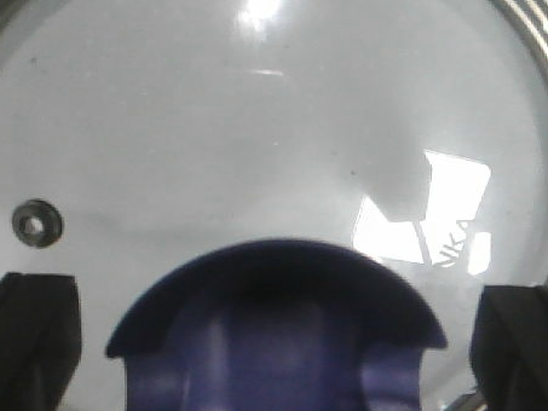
* **front-most of point 324,183, point 353,347:** Point 353,347.
* **depth at point 386,190:** 153 mm.
* **nearer to lens (point 51,177 / point 229,360):** Point 229,360.
* **point 469,271 distance from viewpoint:** 164 mm.
* **point 128,225 distance to camera:** 151 mm.
